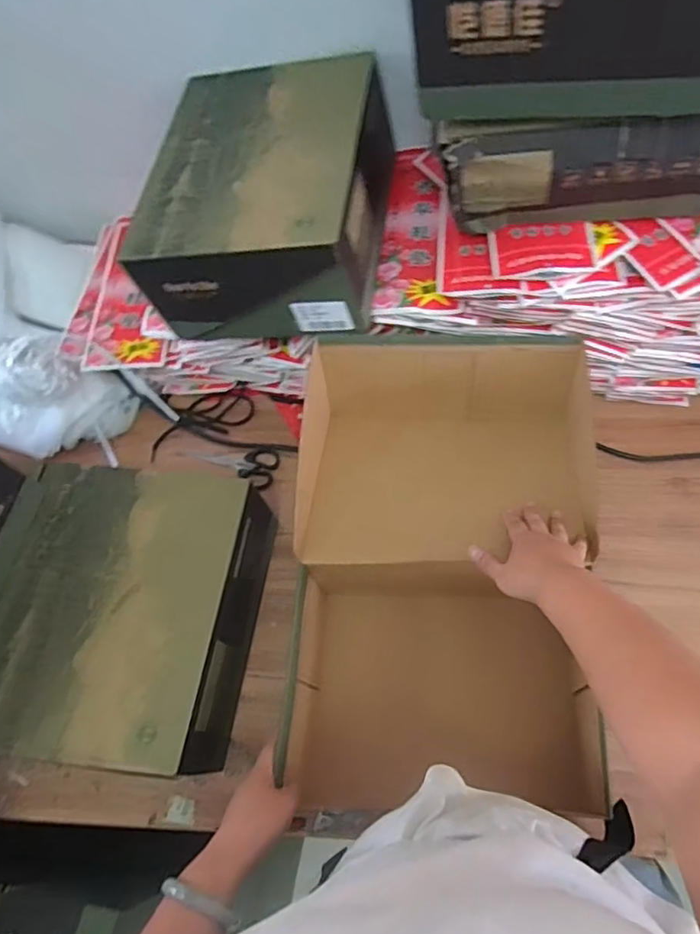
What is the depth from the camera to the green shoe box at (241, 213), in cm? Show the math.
Edges: (257, 67), (257, 338)
True size across the line of sight ≈ 33.1 cm
Apparent size = 338 - 67 = 271 px
Focal length ≈ 560 px
Distance = focal length × true size / apparent size = 560 × 33.1 / 271 = 68.4 cm
